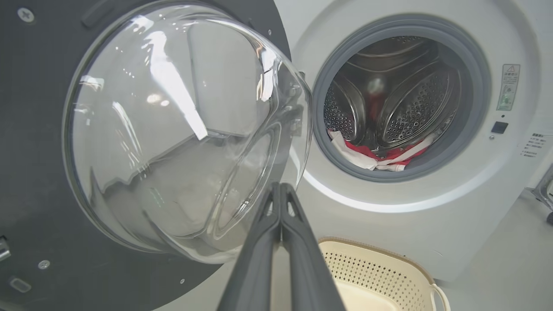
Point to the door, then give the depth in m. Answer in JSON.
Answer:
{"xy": [172, 129], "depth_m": 0.169}

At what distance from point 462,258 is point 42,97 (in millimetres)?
743

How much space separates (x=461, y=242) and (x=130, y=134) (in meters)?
0.647

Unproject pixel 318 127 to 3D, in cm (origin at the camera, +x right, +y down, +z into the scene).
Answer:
(9.2, -5.3, 44.9)

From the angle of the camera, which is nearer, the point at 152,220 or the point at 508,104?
the point at 152,220

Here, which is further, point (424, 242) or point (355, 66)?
point (355, 66)

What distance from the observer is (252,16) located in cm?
24.3

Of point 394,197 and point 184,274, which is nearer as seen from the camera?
point 184,274

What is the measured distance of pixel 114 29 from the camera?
14.3cm

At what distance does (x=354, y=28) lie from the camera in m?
0.351

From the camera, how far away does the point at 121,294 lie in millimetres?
202

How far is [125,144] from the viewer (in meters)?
0.153

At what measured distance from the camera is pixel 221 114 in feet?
0.638

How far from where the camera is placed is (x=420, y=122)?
66.1 centimetres

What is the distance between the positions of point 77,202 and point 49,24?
121mm

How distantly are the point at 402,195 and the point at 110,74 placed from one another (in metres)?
0.537

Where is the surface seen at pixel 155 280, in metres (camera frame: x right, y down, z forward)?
(-0.136, 0.144, 0.235)

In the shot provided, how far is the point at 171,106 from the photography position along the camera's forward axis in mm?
164
